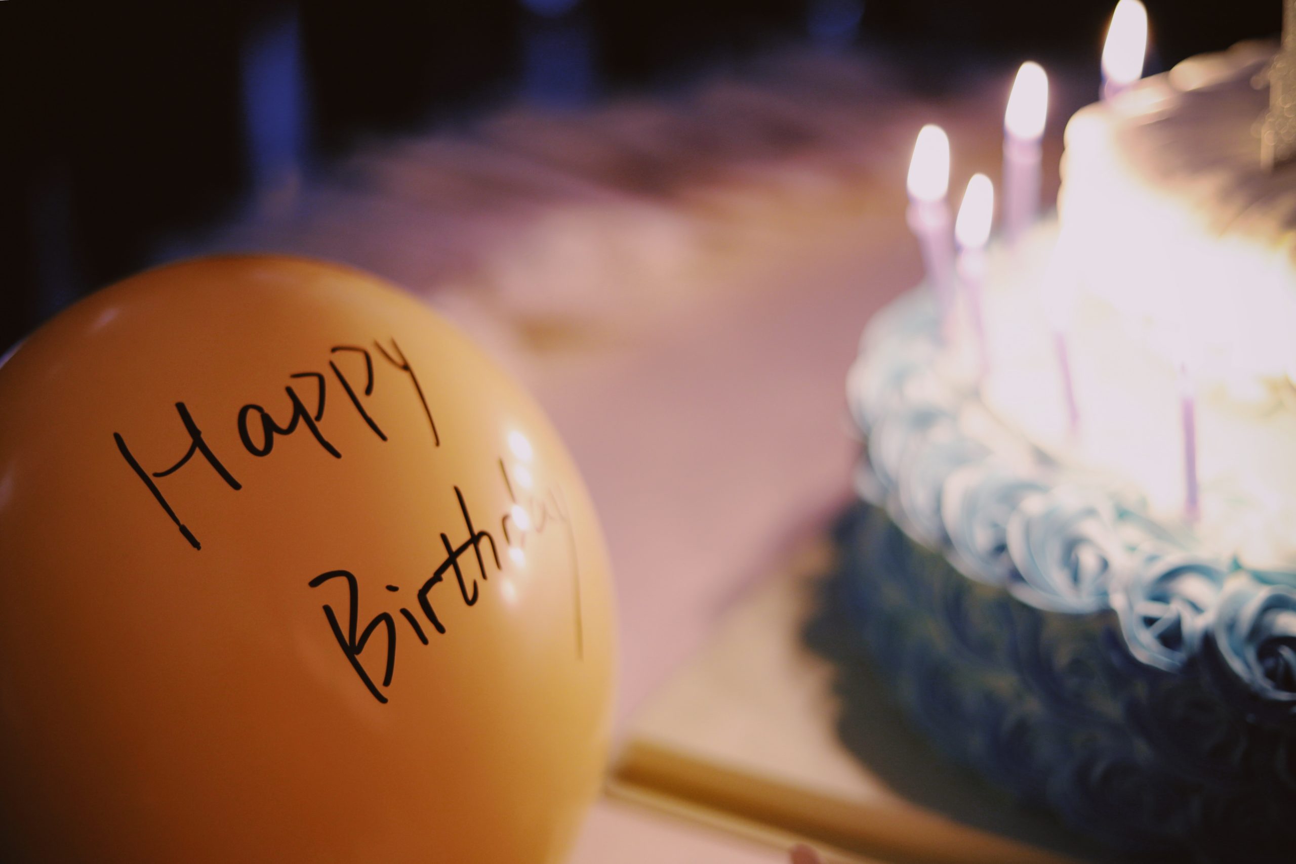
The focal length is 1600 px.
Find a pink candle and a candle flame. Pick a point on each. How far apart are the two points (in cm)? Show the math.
Pink candle: pixel (933, 215), depth: about 49.5 cm
Candle flame: pixel (929, 165), depth: about 47.8 cm
Offset across the image: about 1.4 cm
Depth offset = 49.5 - 47.8 = 1.7 cm
Straight-line distance = sqrt(offset across the image^2 + depth offset^2) = sqrt(1.4^2 + 1.7^2) = 2.2 cm
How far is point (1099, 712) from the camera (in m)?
0.457
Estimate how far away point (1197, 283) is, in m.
0.451
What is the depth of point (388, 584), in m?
0.390
